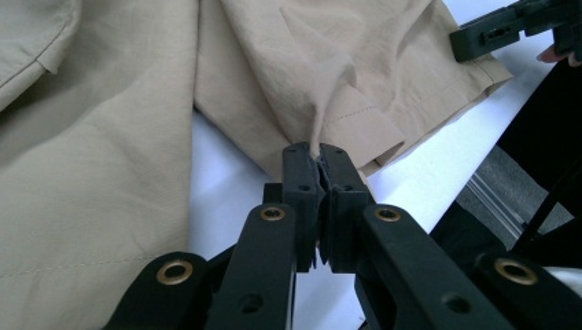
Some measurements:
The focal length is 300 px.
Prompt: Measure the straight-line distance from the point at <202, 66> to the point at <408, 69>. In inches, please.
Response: 5.6 in

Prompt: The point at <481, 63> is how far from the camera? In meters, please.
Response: 0.234 m

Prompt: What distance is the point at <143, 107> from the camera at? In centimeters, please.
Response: 13.1 cm

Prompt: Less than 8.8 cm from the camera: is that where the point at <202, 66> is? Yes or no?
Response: No

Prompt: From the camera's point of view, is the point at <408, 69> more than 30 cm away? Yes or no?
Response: No

